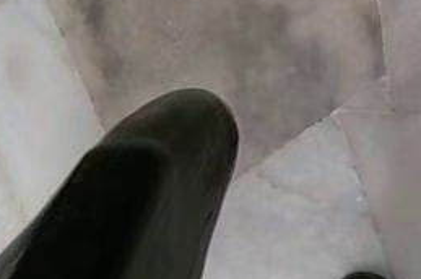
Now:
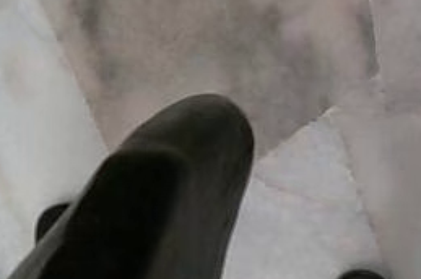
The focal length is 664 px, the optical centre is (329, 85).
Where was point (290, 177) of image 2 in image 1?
[295, 178]
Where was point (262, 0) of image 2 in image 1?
out of view
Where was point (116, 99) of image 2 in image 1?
[120, 96]
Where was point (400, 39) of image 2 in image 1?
[408, 41]
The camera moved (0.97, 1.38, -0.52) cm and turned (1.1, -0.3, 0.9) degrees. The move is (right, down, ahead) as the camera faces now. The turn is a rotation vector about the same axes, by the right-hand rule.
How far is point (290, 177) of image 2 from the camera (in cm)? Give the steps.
Match in image 1: (295, 178)
Lens distortion: small
With the camera's turn undone = (295, 178) rotated by (-1.1, 0.3, -0.9) degrees = (300, 192)
Parallax in y = 192 - 177 = 15 px
Pixels from centre = 192 - 85 = 107 px
Depth = (focal length * move down - pixels from centre * move ahead) / parallax = (664 * 1.38 - 107 * (-0.52)) / 15 = (916.32 - (-55.64)) / 15 = 971.96 / 15 = 64.8 cm
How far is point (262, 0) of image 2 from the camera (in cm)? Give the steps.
Match in image 1: out of view, so can't triangulate
Depth: about 67.5 cm
